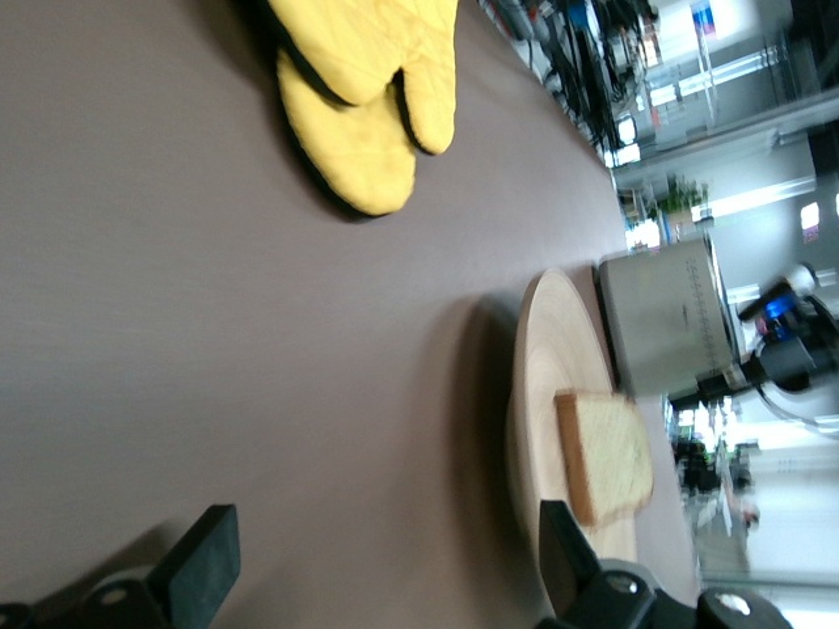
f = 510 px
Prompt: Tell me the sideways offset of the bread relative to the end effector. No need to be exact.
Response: Looks like 0.15 m to the right.

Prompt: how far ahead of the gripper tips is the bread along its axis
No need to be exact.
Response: Roughly 0.24 m ahead of the tips.

